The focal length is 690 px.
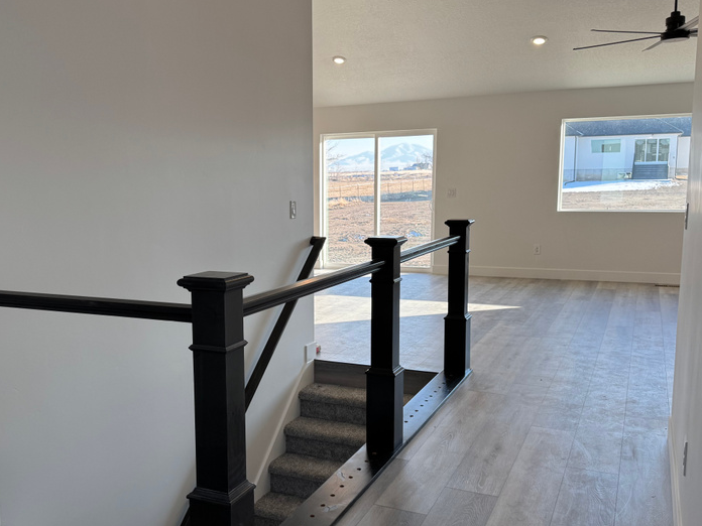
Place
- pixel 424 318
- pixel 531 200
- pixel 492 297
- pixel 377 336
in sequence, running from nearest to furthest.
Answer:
pixel 377 336
pixel 424 318
pixel 492 297
pixel 531 200

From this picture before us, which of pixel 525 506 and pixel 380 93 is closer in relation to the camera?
pixel 525 506

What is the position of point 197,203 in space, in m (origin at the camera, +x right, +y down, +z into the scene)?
(-0.70, -0.27, 3.11)

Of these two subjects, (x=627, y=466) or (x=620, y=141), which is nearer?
(x=627, y=466)

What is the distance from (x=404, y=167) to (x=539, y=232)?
74.5 inches

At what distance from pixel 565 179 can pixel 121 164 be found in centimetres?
680

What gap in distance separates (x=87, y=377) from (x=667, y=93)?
747 cm

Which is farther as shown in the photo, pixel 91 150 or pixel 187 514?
pixel 187 514

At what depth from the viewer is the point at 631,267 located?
830 cm

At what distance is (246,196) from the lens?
353 centimetres

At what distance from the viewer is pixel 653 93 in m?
8.07

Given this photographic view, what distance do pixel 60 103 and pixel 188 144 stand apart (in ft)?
2.55

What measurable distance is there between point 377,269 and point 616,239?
6.36m

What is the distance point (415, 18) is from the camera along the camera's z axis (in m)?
6.56

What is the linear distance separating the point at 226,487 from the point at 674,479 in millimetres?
1616

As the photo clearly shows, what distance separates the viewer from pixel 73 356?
7.94ft

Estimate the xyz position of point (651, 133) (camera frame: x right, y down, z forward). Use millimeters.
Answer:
(3405, -1468, 8223)

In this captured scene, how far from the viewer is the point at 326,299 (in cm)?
719

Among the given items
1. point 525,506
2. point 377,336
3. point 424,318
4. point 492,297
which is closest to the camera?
point 525,506

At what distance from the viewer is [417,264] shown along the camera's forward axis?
939 centimetres

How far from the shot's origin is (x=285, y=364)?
406 cm

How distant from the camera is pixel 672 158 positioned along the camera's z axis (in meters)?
8.16

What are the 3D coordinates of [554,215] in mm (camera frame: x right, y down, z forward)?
(2415, -564, 8478)
